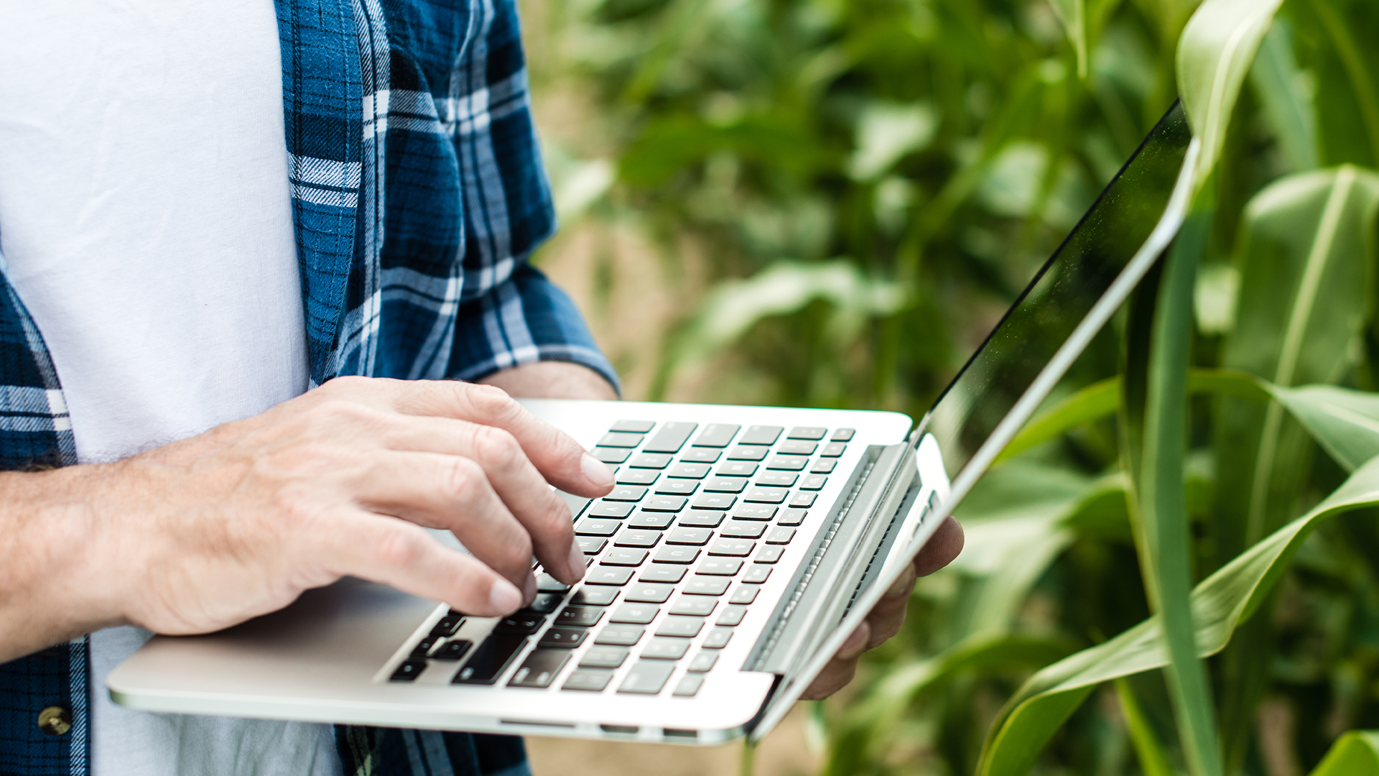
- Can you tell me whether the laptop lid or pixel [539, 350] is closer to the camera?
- The laptop lid.
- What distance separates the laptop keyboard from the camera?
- Approx. 49.2 cm.
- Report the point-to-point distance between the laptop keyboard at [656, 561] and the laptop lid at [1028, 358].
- Approx. 14.9 cm.
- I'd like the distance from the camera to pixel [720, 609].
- Approx. 45.9 cm.
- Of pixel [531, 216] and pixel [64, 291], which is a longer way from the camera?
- Pixel [531, 216].
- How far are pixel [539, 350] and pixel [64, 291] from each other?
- Approx. 22.4 cm.
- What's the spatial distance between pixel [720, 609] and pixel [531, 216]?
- Approx. 26.4 cm.
